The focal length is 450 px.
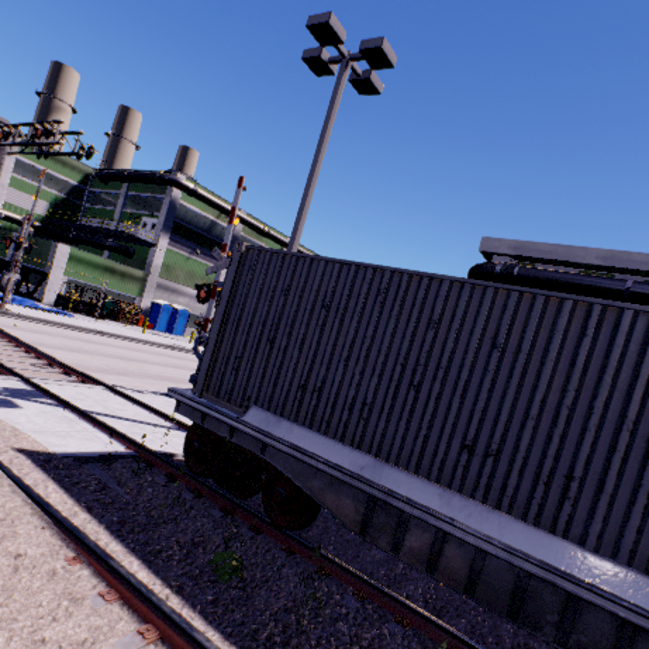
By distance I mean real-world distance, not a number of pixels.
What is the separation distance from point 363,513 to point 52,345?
61.5 ft

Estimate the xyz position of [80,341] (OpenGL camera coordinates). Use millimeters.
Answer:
(-12018, -997, -23567)

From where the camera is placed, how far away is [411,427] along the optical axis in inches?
208

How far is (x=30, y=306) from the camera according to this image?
30.0 metres

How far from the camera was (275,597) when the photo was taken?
16.2 feet

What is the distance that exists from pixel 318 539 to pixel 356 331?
3311 mm

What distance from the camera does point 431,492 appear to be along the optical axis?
4821 millimetres

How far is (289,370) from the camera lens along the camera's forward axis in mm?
6573

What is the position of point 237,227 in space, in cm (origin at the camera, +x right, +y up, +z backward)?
(-936, 1037, -5217)

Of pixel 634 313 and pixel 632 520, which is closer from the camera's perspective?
pixel 632 520

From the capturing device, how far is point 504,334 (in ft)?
15.9

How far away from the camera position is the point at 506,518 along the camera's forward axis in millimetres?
4326

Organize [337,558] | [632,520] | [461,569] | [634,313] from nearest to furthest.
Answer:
[632,520] → [634,313] → [461,569] → [337,558]

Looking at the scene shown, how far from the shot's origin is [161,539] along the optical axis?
18.2ft

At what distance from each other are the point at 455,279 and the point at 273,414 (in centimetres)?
316

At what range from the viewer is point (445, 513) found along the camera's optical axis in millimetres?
4586

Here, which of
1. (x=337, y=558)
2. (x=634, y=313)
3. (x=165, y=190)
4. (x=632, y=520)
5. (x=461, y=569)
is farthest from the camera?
(x=165, y=190)

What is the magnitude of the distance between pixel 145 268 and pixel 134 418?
37.9 m

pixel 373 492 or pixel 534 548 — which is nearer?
pixel 534 548

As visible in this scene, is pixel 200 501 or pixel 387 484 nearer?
pixel 387 484

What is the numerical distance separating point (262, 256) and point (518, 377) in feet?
14.6

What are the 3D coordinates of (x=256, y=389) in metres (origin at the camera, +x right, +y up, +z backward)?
(-1.00, -1.01, -6.87)

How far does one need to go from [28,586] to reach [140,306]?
42.1 meters
